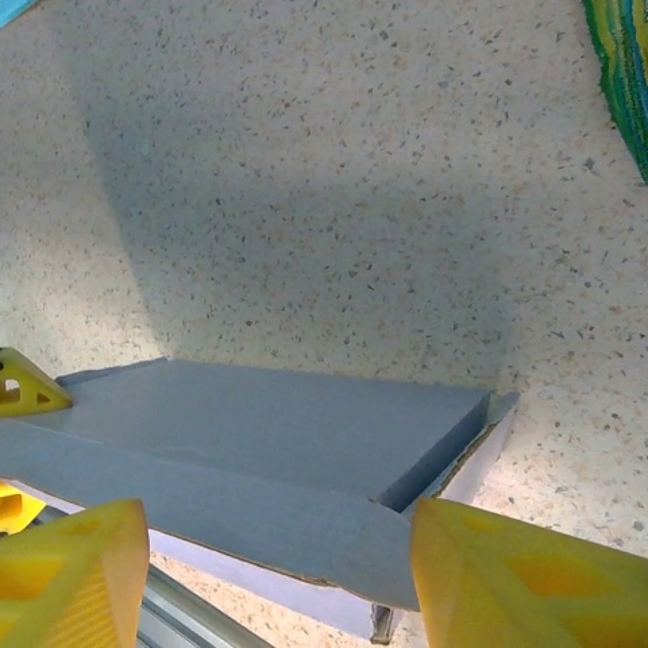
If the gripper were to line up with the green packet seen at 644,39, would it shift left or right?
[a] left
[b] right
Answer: [b]
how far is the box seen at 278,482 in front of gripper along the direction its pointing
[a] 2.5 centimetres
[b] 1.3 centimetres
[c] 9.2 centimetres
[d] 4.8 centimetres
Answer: [d]
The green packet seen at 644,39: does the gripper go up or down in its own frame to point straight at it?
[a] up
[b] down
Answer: [a]
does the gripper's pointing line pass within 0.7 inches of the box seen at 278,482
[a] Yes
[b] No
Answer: [b]
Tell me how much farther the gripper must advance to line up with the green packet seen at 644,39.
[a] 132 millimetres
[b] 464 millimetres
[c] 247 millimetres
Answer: [a]
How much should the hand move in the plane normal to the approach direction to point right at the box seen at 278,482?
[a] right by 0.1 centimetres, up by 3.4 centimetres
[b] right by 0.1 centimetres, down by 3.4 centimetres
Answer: [b]
